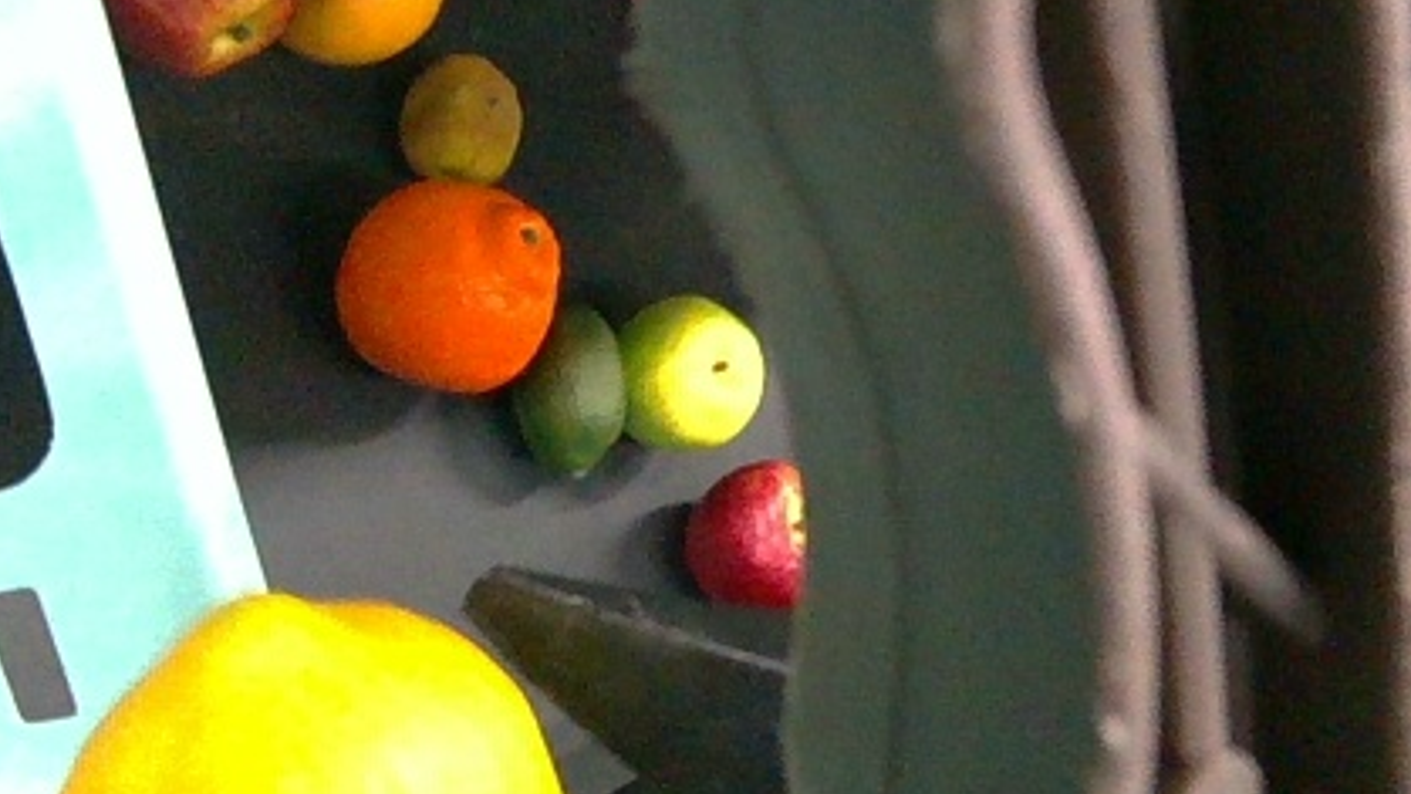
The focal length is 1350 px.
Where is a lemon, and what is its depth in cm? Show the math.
Position in the image: (693, 359)
Edges: (687, 295), (699, 446)
Apparent size = sqrt((699 - 687)^2 + (446 - 295)^2) = 151 px
Physical size ≈ 7.5 cm
Distance from the camera = focal length * physical size / apparent size = 1350 * 7.5 / 151 = 67.1 cm
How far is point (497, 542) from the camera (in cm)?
60.0
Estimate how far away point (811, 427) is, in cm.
6.5
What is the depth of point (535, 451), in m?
0.61
